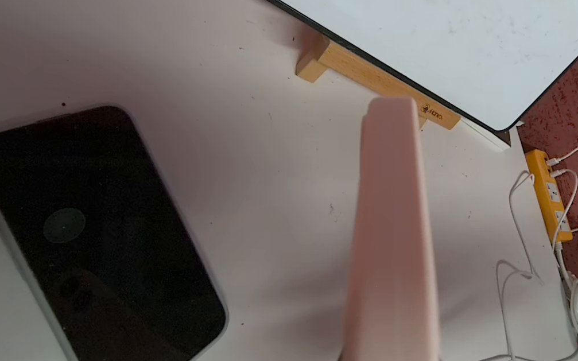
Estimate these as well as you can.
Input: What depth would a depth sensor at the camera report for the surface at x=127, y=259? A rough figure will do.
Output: roughly 25cm
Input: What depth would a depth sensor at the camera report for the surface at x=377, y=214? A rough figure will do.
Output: roughly 7cm
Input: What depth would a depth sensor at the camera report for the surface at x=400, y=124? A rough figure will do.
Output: roughly 8cm
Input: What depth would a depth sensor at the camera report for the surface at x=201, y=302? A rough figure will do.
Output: roughly 27cm
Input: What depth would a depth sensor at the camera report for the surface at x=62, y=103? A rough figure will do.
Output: roughly 26cm
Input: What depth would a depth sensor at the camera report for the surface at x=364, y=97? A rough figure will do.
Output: roughly 41cm
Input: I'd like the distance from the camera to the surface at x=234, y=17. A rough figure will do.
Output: roughly 34cm
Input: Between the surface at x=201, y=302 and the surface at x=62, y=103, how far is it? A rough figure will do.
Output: roughly 14cm
